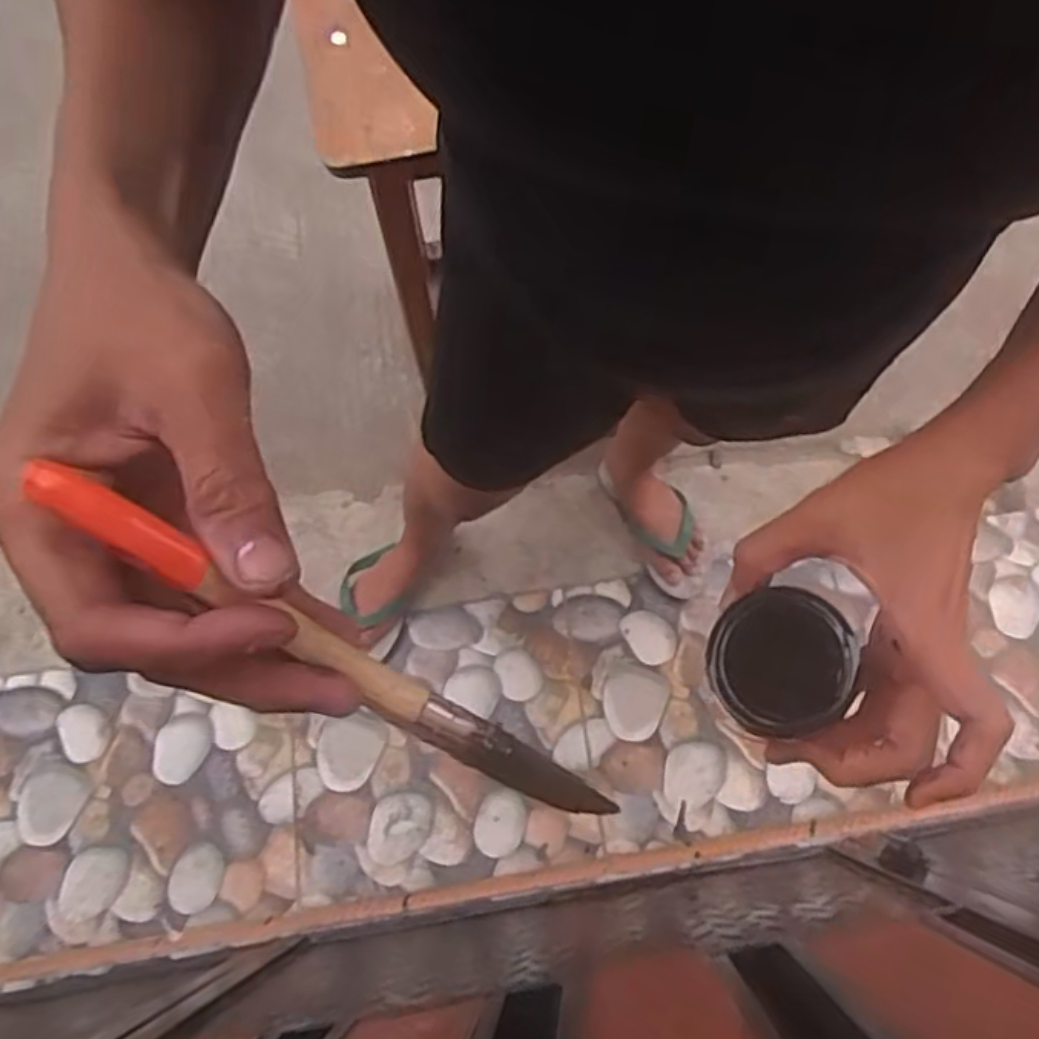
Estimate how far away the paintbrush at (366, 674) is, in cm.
22.7
